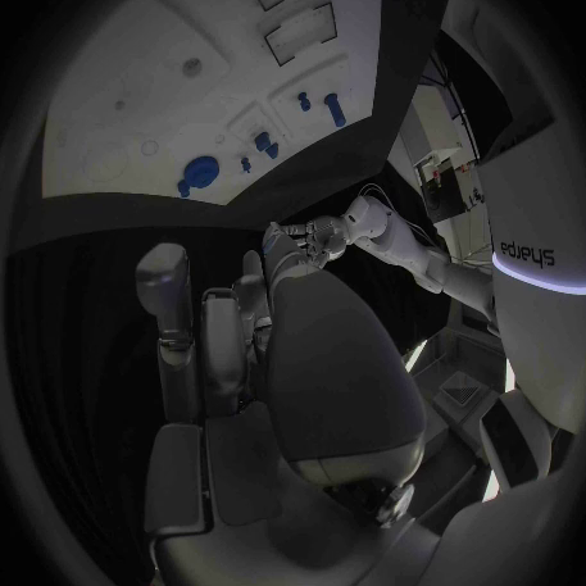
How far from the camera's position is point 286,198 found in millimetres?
575

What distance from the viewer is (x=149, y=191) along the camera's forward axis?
0.215 meters

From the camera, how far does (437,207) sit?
121.3 centimetres

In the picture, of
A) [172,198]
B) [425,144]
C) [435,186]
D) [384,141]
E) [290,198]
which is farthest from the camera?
[435,186]

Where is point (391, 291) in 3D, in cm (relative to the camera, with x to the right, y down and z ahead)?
(77.7, -0.9, 122.9)

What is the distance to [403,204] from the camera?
1.165 meters

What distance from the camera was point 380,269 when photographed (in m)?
1.203

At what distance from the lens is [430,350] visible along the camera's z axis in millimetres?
2409

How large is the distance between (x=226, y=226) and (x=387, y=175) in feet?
4.190

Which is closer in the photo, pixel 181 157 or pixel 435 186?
pixel 181 157

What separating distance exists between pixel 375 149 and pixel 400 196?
1.015m

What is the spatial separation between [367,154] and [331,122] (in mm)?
248

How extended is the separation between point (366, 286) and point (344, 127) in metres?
1.058

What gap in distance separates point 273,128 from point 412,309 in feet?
4.854

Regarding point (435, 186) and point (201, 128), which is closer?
point (201, 128)

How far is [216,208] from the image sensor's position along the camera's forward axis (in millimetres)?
414

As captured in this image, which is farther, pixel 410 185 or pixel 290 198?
pixel 410 185

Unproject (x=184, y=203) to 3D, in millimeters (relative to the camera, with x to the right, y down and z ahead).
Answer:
(-237, -157, 313)

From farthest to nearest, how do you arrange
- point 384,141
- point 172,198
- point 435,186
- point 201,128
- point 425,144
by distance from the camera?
point 435,186
point 425,144
point 384,141
point 172,198
point 201,128

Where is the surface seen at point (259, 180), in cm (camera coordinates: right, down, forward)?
(-8.1, -22.1, 38.3)

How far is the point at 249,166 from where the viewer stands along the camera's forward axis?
0.880ft

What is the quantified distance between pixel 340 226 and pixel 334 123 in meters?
0.181

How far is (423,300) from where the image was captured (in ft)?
4.031
